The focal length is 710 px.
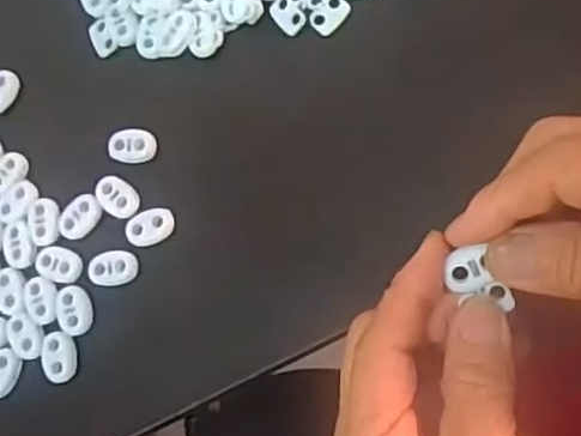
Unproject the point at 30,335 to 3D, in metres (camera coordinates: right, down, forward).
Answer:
(-0.113, 0.053, 0.334)

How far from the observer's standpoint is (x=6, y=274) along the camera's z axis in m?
0.35

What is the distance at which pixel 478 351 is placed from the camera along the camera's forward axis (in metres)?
0.22

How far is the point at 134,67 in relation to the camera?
0.35m

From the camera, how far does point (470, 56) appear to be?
0.31 m

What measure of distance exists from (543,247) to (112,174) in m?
0.20

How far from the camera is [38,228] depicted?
0.35 metres

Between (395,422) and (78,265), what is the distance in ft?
0.60

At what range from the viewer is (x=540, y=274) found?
0.21m

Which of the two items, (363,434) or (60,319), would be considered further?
(60,319)

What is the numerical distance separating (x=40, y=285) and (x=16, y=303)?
14mm

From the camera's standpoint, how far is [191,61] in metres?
0.34

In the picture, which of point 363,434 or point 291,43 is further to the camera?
point 291,43

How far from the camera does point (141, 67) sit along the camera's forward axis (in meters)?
0.35

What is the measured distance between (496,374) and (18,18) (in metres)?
0.29

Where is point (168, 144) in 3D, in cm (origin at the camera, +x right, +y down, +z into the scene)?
(-5.4, -3.4, 34.2)

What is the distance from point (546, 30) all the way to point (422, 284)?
145 millimetres

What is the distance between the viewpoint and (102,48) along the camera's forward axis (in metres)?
0.36

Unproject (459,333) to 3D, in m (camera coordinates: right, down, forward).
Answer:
(0.056, 0.038, 0.226)

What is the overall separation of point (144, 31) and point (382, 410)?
22.3 cm
